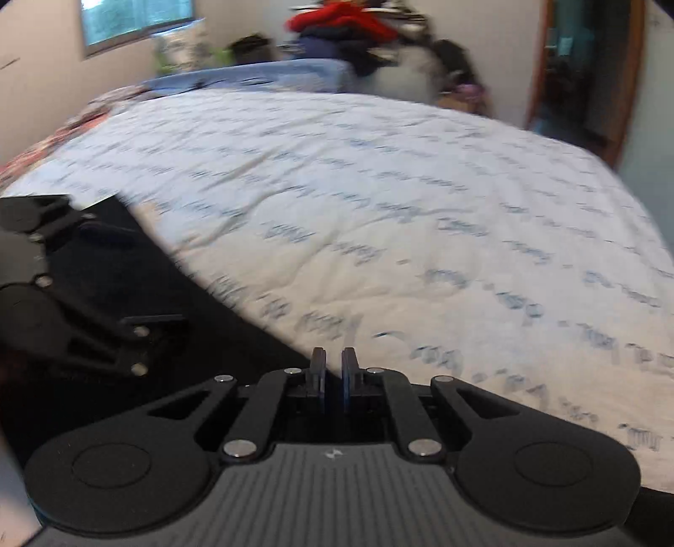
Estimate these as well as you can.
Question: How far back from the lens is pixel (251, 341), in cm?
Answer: 15 centimetres.

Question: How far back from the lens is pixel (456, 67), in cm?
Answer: 159 centimetres.

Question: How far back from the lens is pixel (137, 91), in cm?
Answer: 101 centimetres.

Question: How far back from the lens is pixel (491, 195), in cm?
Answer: 27 centimetres.

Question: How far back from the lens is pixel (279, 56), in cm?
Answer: 226 centimetres.

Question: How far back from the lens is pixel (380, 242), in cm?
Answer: 23 centimetres.

